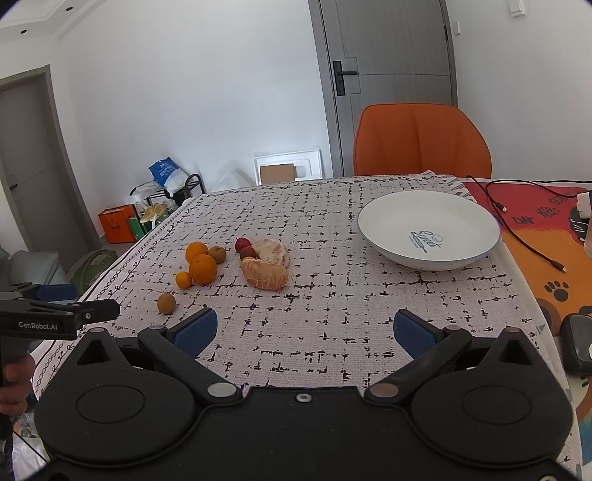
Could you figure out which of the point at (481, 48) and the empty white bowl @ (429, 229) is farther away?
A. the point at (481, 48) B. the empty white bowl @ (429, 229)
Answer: A
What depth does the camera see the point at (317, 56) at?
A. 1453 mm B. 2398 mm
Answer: A
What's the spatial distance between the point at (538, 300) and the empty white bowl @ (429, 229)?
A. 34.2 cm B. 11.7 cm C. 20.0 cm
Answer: C
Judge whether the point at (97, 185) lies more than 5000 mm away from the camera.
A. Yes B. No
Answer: B
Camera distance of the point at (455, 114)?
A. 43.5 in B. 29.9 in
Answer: B
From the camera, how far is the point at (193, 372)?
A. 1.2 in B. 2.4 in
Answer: B
